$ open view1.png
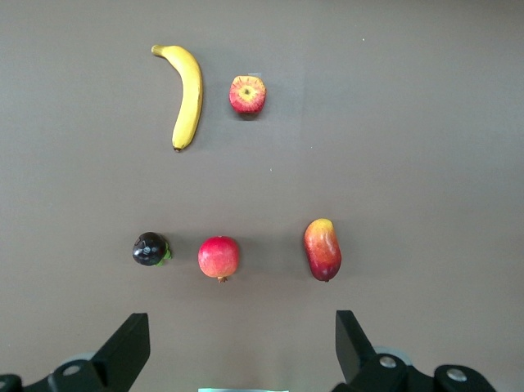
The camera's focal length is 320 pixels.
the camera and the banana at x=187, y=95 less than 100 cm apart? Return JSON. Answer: {"answer": true}
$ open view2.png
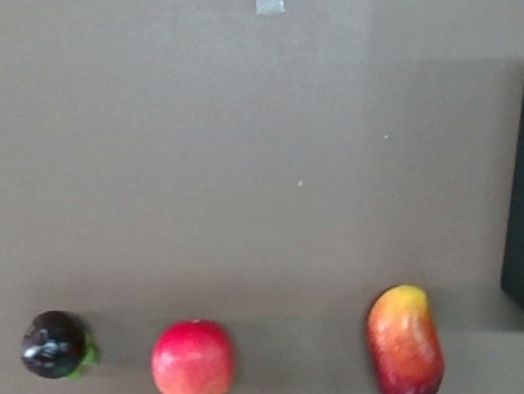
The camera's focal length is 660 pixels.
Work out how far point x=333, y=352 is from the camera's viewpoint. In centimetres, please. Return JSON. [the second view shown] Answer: {"answer_cm": 63.9}
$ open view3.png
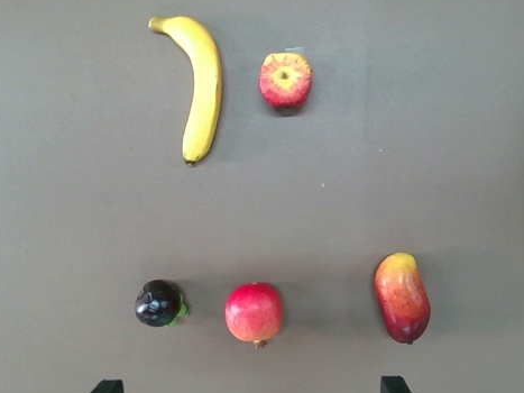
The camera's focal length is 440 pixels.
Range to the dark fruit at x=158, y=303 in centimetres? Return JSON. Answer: {"answer_cm": 56.7}
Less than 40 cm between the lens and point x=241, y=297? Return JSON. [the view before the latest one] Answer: {"answer": false}
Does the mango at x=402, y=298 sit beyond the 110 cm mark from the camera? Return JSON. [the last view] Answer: {"answer": false}
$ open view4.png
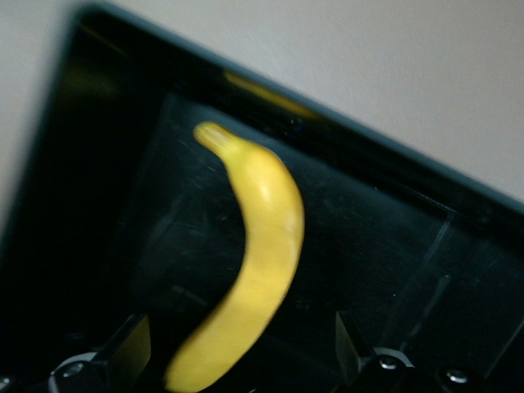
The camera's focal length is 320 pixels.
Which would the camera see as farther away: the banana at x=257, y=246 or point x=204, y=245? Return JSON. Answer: {"answer": "point x=204, y=245"}
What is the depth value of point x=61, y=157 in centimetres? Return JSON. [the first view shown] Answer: {"answer_cm": 60.1}
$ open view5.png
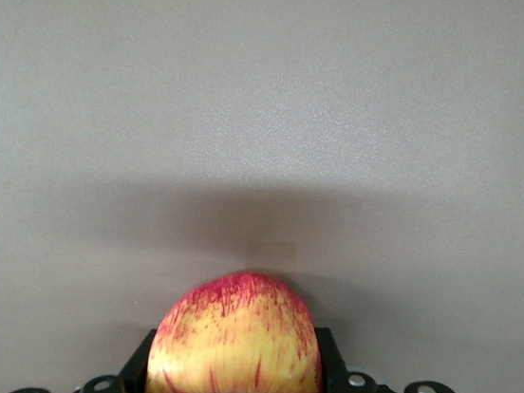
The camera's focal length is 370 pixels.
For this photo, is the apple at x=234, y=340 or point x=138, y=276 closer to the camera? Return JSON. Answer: {"answer": "apple at x=234, y=340"}
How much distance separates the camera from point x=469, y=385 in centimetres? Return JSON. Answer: {"answer_cm": 16.5}
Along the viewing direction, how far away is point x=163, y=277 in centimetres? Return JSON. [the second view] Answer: {"answer_cm": 62.6}
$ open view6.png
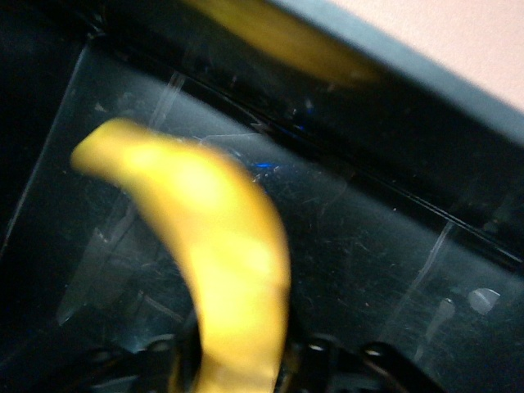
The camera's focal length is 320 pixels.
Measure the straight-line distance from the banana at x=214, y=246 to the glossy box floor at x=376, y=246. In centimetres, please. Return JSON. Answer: {"answer_cm": 8.0}
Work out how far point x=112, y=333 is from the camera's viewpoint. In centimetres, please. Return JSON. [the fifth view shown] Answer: {"answer_cm": 16.8}
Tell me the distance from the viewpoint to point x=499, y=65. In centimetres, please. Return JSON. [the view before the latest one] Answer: {"answer_cm": 15.5}
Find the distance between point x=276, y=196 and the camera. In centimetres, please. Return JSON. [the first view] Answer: {"answer_cm": 62.2}
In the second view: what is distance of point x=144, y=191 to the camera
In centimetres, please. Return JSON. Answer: {"answer_cm": 61.6}
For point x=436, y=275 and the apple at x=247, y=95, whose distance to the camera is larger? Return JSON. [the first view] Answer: {"answer": "point x=436, y=275"}
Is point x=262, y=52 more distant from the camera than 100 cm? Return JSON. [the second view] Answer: {"answer": false}
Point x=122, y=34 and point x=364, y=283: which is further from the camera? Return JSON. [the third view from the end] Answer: {"answer": "point x=364, y=283"}
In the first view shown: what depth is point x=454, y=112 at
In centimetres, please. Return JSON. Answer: {"answer_cm": 60.9}
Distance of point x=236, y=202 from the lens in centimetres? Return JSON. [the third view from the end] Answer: {"answer_cm": 23.2}
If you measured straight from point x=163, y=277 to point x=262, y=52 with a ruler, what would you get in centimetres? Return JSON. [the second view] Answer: {"answer_cm": 22.8}
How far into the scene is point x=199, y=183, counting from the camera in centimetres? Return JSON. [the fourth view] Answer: {"answer_cm": 23.1}
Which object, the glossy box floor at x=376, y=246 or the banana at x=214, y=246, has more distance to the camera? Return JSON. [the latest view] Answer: {"answer": "glossy box floor"}
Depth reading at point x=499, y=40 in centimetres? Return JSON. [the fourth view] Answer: {"answer_cm": 20.4}
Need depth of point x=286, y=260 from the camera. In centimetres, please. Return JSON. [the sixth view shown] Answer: {"answer_cm": 15.5}
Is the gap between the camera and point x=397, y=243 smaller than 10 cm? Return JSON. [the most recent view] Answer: {"answer": false}
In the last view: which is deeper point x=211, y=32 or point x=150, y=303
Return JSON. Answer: {"answer": "point x=150, y=303"}
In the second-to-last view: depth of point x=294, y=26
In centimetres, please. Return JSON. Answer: {"answer_cm": 15.6}
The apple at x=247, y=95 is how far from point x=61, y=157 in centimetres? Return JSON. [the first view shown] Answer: {"answer_cm": 37.7}
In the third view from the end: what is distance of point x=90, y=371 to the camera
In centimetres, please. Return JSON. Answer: {"answer_cm": 10.3}
